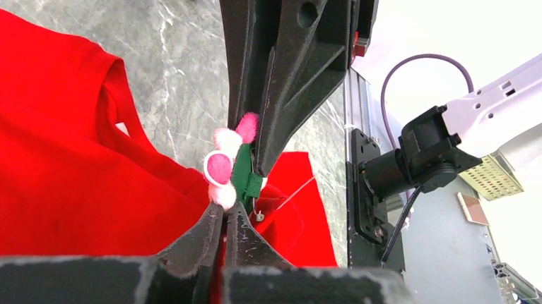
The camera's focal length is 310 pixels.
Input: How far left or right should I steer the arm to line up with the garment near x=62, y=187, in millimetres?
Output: left by 120
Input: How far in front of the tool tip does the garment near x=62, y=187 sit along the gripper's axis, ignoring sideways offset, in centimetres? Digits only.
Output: 4.4
